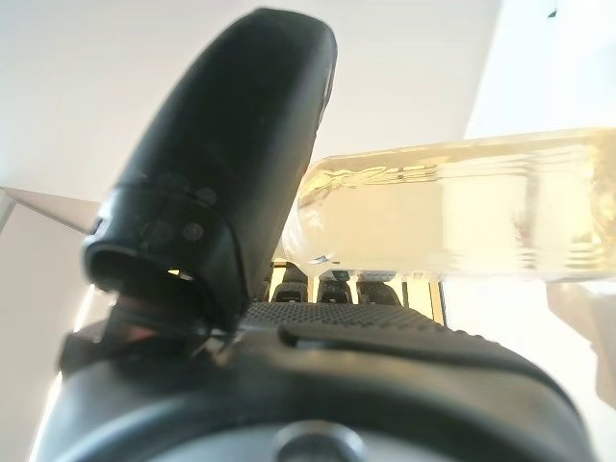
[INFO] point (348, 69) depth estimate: 11in
